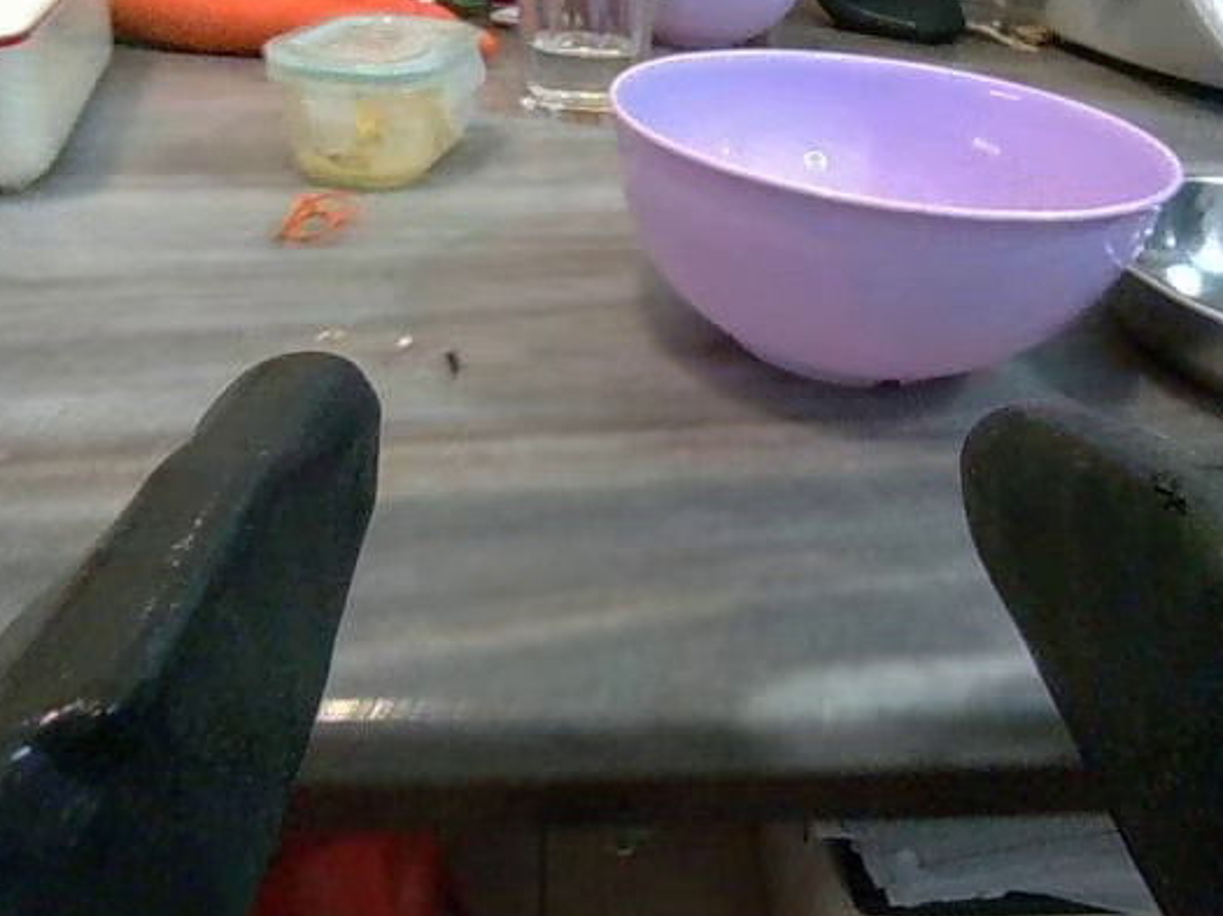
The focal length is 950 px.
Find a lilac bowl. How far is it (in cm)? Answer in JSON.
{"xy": [886, 215], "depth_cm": 18.7}
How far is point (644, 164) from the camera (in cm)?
22.5
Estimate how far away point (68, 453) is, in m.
0.198
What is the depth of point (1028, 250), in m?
0.191
